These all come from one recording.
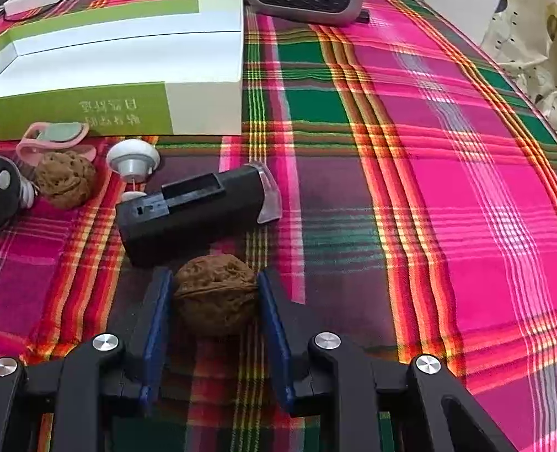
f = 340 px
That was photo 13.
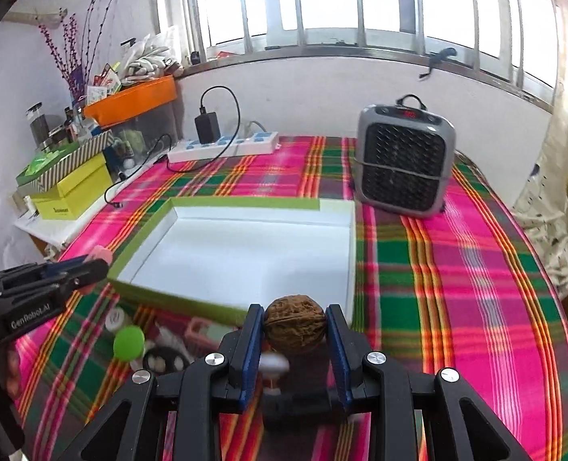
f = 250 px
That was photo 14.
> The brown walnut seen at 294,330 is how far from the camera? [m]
0.098
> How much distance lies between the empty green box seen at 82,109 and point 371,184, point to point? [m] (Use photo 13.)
0.158
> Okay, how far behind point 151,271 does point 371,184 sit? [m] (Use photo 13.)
0.038
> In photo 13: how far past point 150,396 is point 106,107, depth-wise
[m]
0.088
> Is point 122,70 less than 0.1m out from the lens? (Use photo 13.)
no
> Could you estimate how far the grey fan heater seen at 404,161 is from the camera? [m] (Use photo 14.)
0.244
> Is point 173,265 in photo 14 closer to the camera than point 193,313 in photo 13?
no
